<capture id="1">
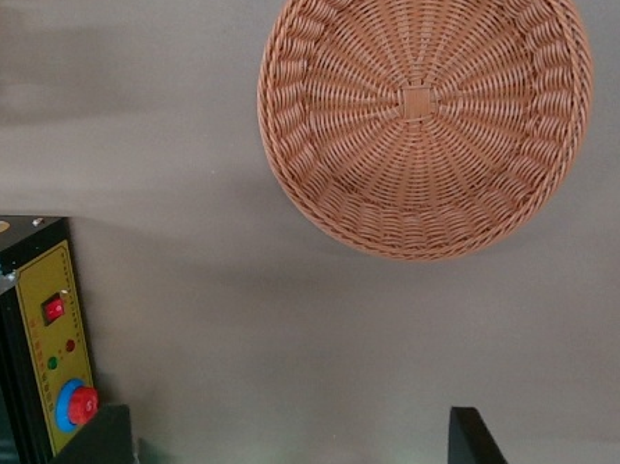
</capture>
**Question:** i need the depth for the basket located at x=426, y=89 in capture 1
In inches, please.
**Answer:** Its depth is about 20.2 inches.

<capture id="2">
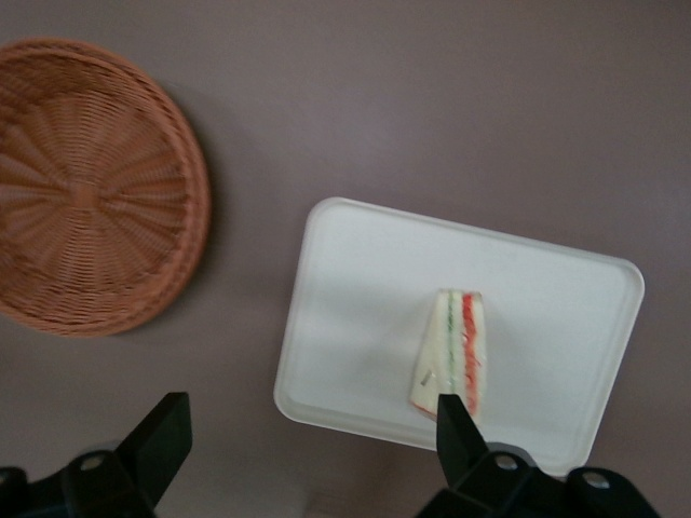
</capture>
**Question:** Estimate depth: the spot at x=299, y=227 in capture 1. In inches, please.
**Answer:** About 22.9 inches.

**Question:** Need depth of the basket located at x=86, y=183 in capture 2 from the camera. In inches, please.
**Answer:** It's 17.8 inches away.

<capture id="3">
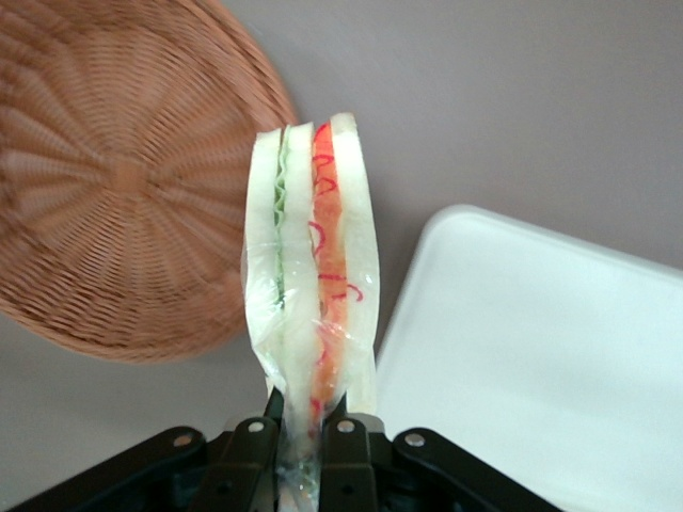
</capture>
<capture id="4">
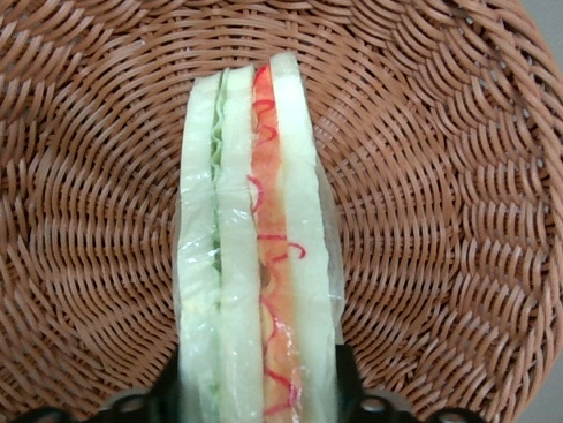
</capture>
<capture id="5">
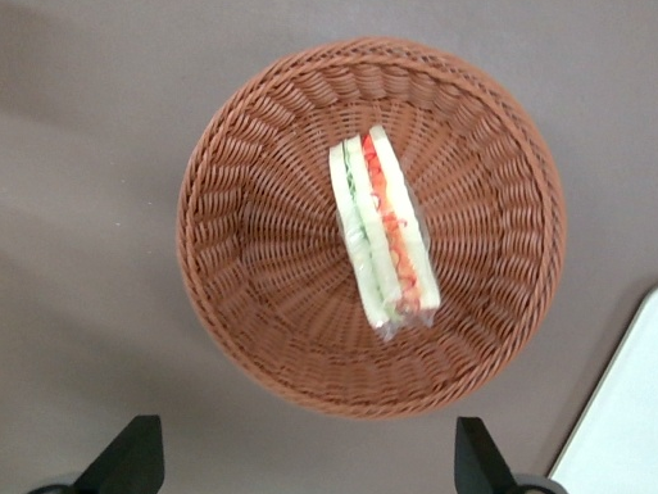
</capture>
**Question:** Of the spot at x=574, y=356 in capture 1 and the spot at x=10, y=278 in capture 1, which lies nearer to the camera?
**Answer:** the spot at x=10, y=278 in capture 1

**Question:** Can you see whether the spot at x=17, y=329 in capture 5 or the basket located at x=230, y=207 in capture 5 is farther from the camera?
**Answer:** The spot at x=17, y=329 in capture 5 is more distant.

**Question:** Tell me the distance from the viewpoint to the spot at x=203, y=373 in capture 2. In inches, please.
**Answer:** Estimated at 19.5 inches.

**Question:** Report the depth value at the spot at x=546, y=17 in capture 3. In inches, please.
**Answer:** 12.0 inches or so.

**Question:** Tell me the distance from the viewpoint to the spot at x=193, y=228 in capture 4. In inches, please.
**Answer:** Looks like 5.7 inches.

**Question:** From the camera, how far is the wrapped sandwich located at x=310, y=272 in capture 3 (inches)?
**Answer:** The wrapped sandwich located at x=310, y=272 in capture 3 sits about 5.5 inches away.

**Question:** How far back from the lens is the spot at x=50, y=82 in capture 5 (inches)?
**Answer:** I'd estimate 16.7 inches.

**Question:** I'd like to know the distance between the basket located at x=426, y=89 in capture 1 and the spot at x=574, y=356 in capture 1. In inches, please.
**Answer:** They're about 13.6 inches apart.

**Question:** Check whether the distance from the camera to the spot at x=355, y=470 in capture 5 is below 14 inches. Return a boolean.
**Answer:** false

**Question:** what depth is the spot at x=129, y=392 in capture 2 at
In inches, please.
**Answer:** Close to 19.7 inches.

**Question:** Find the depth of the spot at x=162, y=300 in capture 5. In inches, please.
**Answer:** 18.1 inches or so.

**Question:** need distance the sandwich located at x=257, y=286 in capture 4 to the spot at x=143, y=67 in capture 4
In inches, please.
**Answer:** My estimate is 5.2 inches.

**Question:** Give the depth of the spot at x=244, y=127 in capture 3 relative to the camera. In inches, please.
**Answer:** Approximately 12.6 inches.

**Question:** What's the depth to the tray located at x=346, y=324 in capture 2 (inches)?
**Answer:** 18.9 inches.

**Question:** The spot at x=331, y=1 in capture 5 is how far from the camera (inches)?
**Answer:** 15.4 inches from the camera.

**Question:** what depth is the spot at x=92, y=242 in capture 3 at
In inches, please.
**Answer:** The camera is 13.8 inches from the spot at x=92, y=242 in capture 3.

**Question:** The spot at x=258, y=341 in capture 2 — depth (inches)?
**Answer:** 19.2 inches or so.

